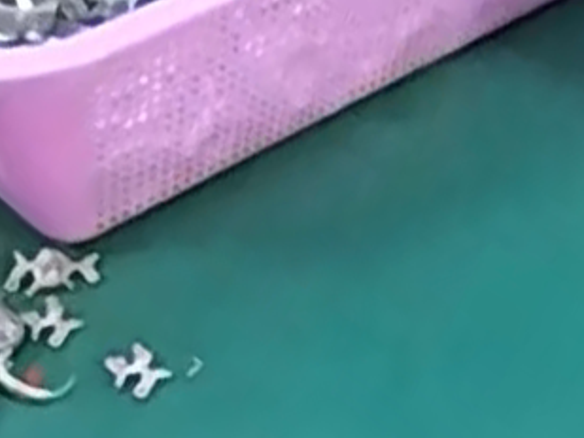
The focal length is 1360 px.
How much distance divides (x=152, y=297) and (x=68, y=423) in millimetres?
47

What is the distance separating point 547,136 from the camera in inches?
16.04

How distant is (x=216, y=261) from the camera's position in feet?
1.239

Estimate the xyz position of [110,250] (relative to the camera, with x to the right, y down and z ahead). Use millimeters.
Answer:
(-51, 9, 381)

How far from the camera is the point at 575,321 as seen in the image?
35.0 cm

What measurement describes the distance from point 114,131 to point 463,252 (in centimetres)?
10.0

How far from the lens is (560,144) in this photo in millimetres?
404

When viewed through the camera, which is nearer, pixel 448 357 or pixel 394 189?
pixel 448 357

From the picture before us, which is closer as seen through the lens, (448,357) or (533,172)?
(448,357)

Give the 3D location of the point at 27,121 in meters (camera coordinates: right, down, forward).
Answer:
(-0.064, -0.023, 0.324)

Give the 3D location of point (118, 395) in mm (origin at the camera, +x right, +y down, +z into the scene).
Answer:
(-43, 43, 336)

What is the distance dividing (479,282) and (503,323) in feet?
0.052

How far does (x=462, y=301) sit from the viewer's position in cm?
35.8

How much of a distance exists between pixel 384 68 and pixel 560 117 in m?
0.056

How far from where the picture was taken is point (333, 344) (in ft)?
1.137

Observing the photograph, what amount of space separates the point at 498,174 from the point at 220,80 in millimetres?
86

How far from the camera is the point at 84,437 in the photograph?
0.327 m

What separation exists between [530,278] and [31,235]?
0.137m

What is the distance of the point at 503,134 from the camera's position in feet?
1.342

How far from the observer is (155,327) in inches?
13.90
